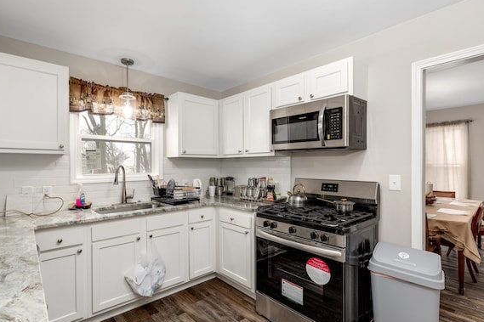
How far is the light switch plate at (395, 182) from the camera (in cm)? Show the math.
Endpoints: (394, 174), (394, 191)
Real size ≈ 14.0 cm
Size in the image = 191 - 174 = 17 px
Focal length ≈ 250 px
Distance from the camera = focal length · real size / size in the image = 250 · 14.0 / 17 = 205.9 cm
